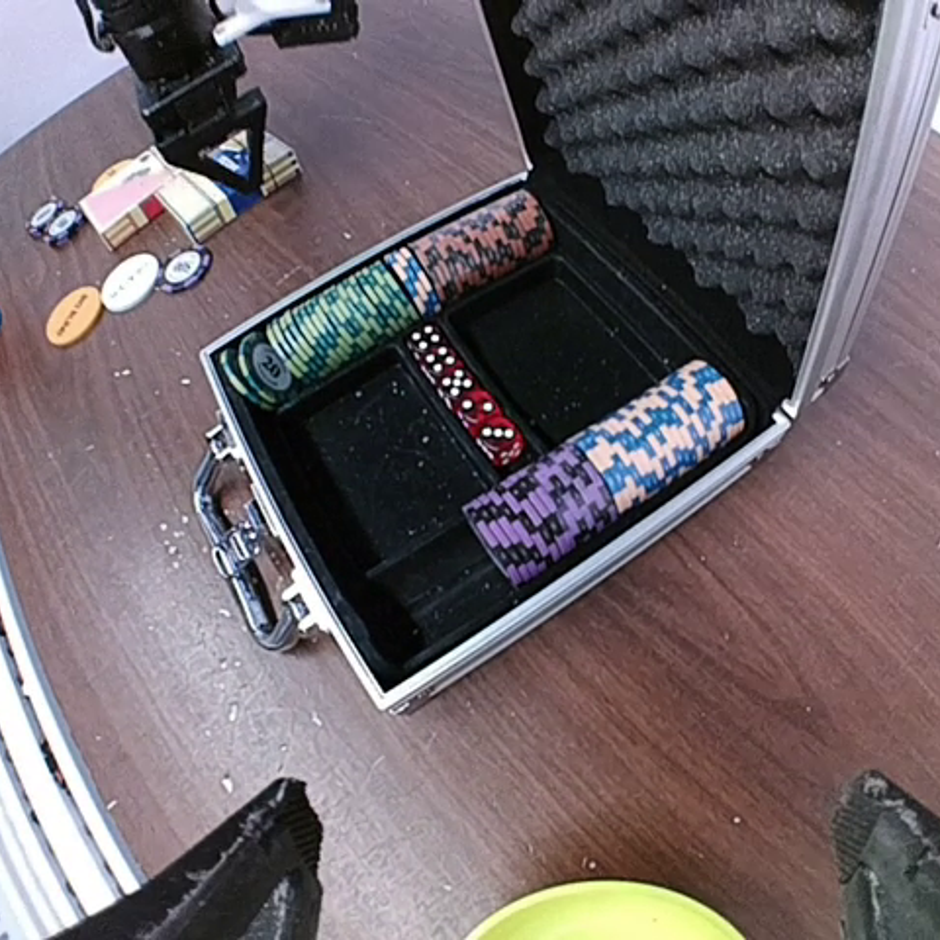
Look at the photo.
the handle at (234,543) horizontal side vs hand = left
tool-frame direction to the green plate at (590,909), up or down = down
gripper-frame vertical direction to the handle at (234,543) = down
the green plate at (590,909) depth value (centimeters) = 21
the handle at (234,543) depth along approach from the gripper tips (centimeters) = 18
